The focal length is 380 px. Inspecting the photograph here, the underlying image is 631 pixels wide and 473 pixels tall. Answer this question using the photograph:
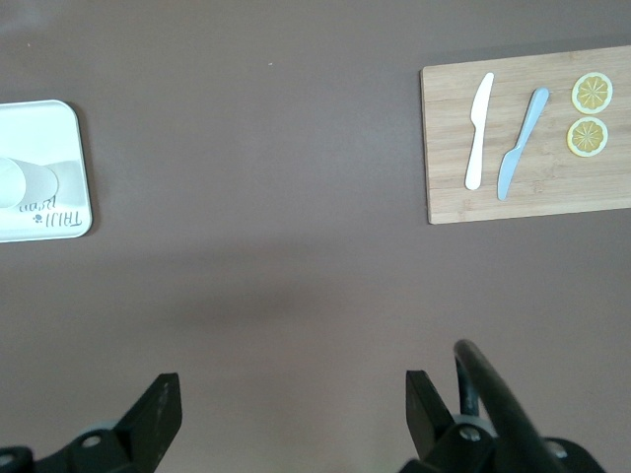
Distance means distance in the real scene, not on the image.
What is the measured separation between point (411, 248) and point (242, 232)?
10.88 inches

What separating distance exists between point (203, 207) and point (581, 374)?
68.5cm

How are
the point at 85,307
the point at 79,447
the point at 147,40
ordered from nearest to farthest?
the point at 79,447, the point at 147,40, the point at 85,307

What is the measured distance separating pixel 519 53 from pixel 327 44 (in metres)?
0.29

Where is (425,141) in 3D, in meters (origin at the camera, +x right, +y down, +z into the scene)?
(0.165, -0.148, 0.583)

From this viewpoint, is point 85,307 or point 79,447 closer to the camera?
point 79,447

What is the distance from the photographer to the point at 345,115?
59.4 cm

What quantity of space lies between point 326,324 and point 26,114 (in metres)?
0.60

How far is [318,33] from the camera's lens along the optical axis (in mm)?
579

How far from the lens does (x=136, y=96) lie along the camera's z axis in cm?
60.2

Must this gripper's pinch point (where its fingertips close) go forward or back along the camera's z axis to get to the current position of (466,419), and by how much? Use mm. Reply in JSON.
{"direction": "back", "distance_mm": 49}

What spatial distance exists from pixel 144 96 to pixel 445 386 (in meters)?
0.69

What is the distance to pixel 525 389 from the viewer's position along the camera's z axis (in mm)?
638

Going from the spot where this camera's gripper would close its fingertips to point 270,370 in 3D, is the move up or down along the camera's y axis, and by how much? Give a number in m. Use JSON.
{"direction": "down", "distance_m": 0.166}

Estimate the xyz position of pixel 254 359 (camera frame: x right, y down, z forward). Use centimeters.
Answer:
(-10.8, 20.7, 65.1)

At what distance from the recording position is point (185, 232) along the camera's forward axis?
62.7 centimetres

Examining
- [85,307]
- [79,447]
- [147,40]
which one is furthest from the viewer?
[85,307]

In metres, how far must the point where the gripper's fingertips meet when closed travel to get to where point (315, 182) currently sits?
0.47

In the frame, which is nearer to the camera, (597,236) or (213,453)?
(597,236)

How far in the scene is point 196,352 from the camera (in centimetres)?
65.3

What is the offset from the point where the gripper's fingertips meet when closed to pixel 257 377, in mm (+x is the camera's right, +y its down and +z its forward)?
(-92, 181, 491)

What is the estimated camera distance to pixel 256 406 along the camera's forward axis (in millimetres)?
661

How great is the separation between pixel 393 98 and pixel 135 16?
420mm

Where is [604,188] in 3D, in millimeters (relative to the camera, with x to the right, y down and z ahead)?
(440, -76, 578)

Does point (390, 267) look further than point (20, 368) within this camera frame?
No

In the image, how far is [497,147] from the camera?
577mm

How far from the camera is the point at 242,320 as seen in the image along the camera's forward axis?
643mm
